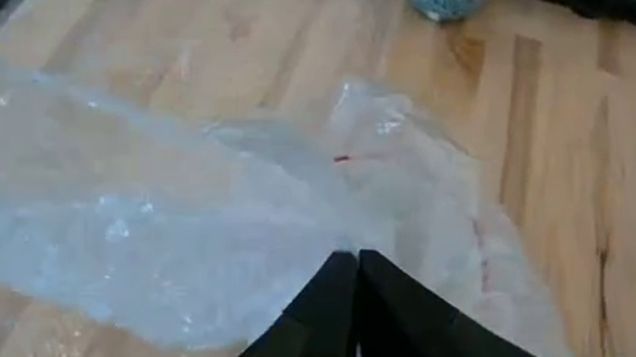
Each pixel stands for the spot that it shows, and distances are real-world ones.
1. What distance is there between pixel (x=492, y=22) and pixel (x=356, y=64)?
Roughly 12.7cm.
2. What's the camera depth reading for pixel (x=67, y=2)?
Roughly 38.2cm.
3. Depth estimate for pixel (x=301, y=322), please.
Roughly 6.8cm.
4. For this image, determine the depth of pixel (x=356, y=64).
Roughly 36.8cm.
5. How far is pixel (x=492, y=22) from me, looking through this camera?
Roughly 40.0cm.
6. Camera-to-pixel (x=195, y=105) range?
Roughly 33.8cm.
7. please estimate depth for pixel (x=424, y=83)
Roughly 36.3cm.
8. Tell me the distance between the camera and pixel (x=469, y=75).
Roughly 36.9cm.
